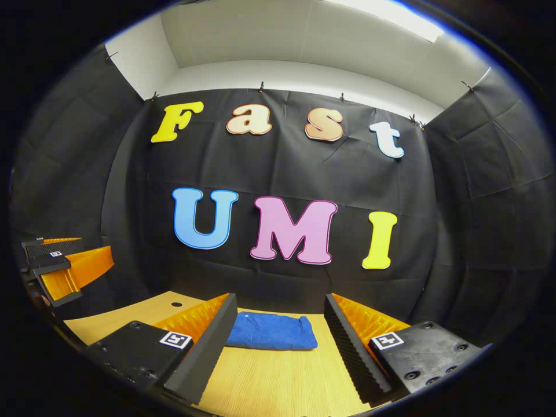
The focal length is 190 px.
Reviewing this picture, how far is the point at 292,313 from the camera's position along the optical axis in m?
0.791

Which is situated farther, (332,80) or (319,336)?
(332,80)

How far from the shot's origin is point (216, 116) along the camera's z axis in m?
0.923

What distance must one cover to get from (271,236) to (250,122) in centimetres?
70.7

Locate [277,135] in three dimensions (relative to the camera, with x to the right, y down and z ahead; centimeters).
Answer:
(-0.1, -43.3, 89.5)

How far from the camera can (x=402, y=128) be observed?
947mm

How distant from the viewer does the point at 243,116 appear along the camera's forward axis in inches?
36.64

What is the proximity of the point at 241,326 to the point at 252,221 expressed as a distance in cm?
52.9

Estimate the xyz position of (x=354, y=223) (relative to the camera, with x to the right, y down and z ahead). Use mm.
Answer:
(358, 77, 814)

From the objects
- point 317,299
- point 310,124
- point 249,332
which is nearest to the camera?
point 249,332

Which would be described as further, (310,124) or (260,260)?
(310,124)

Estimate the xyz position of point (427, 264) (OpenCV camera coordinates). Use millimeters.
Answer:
(864, 359, 754)

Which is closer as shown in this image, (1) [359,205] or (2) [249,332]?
(2) [249,332]

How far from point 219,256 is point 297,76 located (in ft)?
4.972

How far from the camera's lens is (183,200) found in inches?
32.91

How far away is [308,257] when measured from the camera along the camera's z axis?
79.6 centimetres

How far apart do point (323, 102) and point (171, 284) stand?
1522mm

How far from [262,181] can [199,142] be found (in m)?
0.446

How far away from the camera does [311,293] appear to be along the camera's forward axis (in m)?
0.791

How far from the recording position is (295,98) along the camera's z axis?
96.9 centimetres

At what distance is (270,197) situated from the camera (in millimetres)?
838

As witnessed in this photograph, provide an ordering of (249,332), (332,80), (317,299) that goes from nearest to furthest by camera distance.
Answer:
(249,332), (317,299), (332,80)

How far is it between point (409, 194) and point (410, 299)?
0.684 meters
